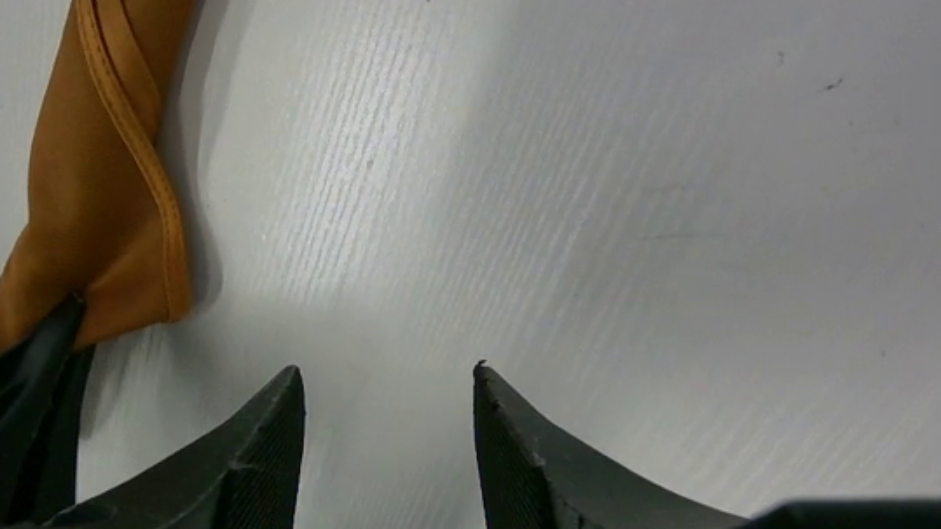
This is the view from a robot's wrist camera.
How far to go forward till I'm level with the rust-orange napkin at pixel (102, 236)?
(A) 4 cm (B) 6 cm (C) 3 cm (D) 10 cm
Answer:
D
To grab the rust-orange napkin, do I steer left or right?
(A) right (B) left
Answer:
B
